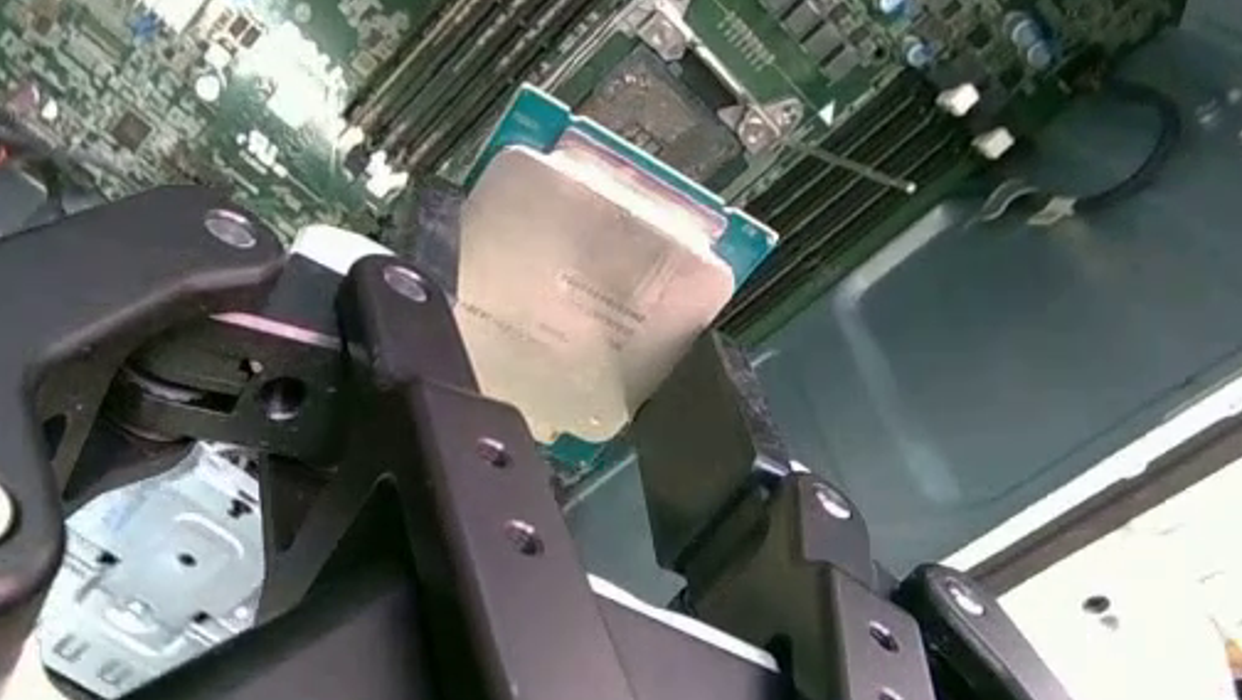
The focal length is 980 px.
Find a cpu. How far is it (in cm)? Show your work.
Pixel: (595, 284)
Edge pixels: (459, 210), (681, 352)
Size in pixels = √((681 − 459)² + (352 − 210)²) = 264 px
Actual size ≈ 4.1 cm
Depth = focal length × actual size ÷ size in pixels = 980 × 4.1 ÷ 264 = 15.2 cm
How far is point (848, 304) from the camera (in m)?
0.350
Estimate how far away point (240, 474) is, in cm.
32.6
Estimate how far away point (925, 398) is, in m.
0.290
